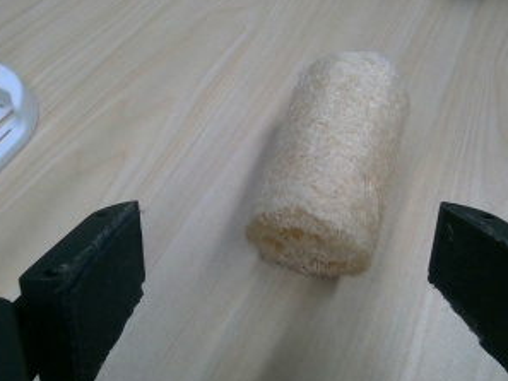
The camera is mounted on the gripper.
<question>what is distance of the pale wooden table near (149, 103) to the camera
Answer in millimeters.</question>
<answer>I'd estimate 203 millimeters.</answer>
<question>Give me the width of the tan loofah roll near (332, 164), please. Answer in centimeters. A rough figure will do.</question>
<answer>Roughly 4 centimeters.</answer>
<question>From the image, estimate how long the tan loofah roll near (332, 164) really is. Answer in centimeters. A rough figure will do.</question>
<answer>It comes to about 9 centimeters.</answer>
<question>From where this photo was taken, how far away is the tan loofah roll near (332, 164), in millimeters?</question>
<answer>Looks like 123 millimeters.</answer>
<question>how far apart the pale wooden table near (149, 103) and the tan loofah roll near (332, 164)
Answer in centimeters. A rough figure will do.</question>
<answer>Around 12 centimeters, point to point.</answer>
